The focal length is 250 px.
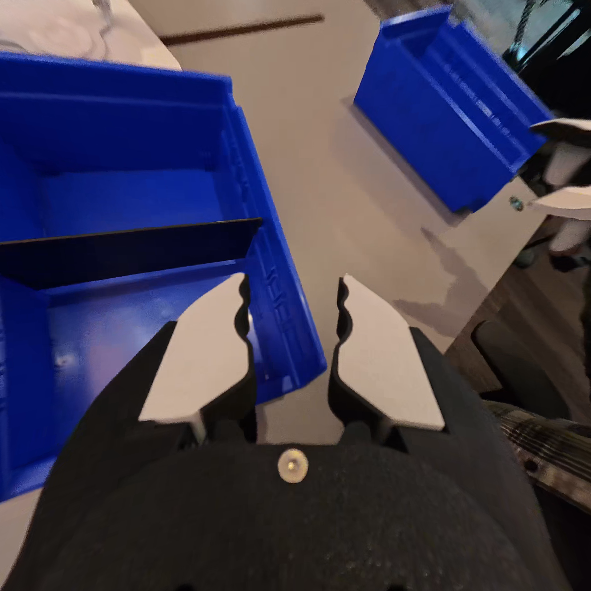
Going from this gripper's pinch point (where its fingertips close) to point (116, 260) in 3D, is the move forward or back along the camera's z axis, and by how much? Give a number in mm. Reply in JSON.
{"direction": "forward", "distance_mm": 65}

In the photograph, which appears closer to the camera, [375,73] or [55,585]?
[55,585]

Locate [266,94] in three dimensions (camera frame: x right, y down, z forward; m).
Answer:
(-0.045, -0.312, 0.384)

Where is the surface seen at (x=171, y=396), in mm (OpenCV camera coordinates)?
(-33, 27, 66)

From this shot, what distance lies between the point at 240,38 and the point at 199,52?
8.6 cm

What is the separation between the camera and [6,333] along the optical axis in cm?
17.6

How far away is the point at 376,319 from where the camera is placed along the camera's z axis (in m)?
0.094

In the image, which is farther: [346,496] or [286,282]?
[286,282]

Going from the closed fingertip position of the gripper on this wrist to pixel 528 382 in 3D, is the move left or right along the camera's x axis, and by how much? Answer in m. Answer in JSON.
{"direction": "right", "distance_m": 0.400}

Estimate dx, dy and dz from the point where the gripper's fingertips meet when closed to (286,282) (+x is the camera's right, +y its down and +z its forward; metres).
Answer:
(-0.007, -0.001, 0.059)

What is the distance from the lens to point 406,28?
0.384m

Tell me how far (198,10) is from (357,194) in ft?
1.278

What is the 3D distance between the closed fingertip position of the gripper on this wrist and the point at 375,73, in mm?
429

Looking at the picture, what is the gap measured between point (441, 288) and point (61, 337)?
0.454 metres

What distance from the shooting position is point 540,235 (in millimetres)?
1796

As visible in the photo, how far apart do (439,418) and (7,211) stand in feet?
1.061

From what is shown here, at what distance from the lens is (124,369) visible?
73 mm

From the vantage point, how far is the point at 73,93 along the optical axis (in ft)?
0.676

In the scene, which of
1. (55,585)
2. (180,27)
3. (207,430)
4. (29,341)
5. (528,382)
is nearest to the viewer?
(55,585)

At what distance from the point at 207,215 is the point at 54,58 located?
0.513 ft

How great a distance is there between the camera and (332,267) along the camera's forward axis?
32.6 centimetres

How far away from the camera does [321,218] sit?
1.132 feet

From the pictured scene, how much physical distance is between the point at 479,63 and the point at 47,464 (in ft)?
2.494

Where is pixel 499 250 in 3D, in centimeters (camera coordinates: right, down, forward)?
(35.8, -7.9, 43.5)

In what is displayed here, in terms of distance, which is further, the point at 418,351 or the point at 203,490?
the point at 418,351

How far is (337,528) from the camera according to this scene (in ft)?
0.137

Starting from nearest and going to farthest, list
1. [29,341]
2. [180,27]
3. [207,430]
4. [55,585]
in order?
[55,585]
[207,430]
[29,341]
[180,27]
